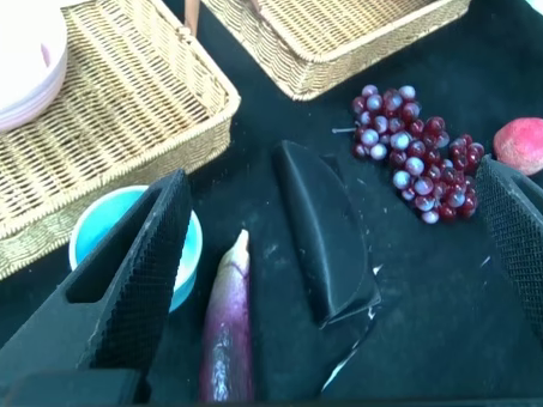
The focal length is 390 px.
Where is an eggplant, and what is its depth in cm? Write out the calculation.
Position in the image: (225, 323)
Endpoints: (205, 317), (249, 315)
Apparent size = sqrt((249 - 205)**2 + (317 - 315)**2) = 44 px
True size ~ 3.3 cm
Distance = focal length * true size / apparent size = 390 * 3.3 / 44 = 29.2 cm
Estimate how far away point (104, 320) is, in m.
0.07
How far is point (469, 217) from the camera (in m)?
0.44
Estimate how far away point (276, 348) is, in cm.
32.7
